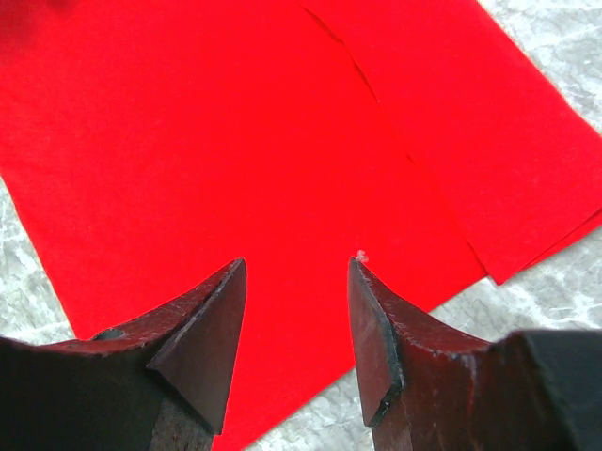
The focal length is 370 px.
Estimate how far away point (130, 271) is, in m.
0.28
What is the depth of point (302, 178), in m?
0.26
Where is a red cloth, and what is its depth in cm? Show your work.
Position in the image: (182, 136)
Opposite edges: (52, 280), (353, 66)
Size in pixels = √((353 - 52)² + (280 - 66)²) = 369 px
Physical size ≈ 28.3 cm
Depth = focal length · physical size / size in pixels = 370 · 28.3 / 369 = 28.4 cm
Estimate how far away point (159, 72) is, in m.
0.29
